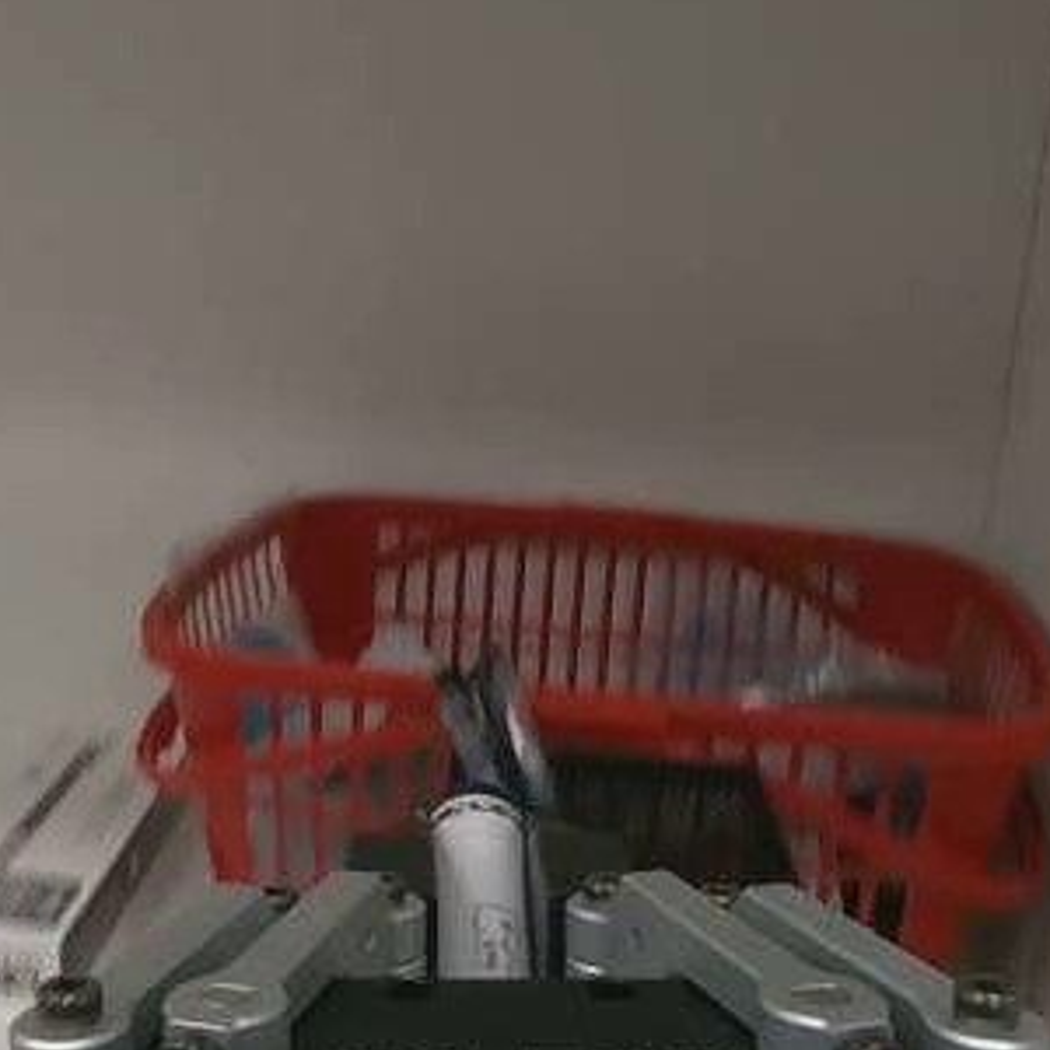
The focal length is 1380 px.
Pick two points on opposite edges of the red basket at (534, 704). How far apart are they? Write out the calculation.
Actual size ≈ 22.1 cm
Opposite edges: (157, 659), (1032, 765)
Size in the image = √((1032 − 157)² + (765 − 659)²) = 881 px
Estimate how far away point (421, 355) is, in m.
0.507
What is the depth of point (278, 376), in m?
0.520
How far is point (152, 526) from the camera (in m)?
0.547
